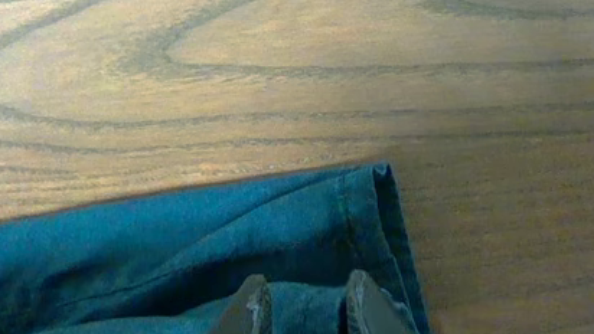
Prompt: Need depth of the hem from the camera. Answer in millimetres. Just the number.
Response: 165

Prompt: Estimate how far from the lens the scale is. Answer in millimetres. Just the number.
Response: not in view

